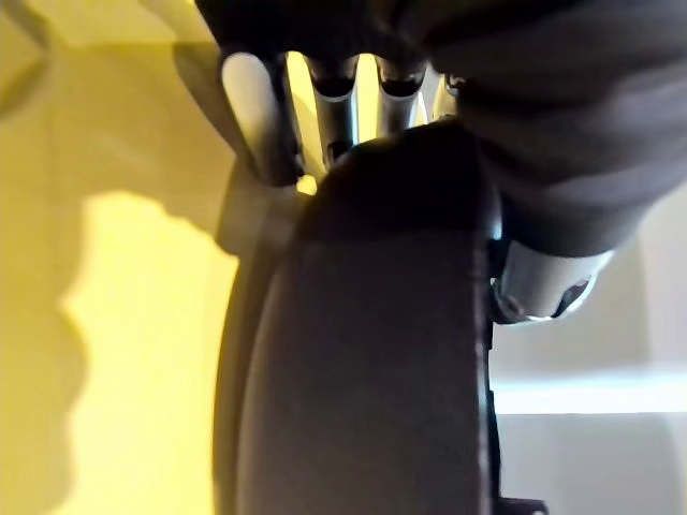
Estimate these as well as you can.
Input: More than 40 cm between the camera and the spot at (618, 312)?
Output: yes
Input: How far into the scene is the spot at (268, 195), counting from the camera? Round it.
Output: approximately 9 cm
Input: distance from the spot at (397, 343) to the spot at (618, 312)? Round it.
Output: approximately 67 cm
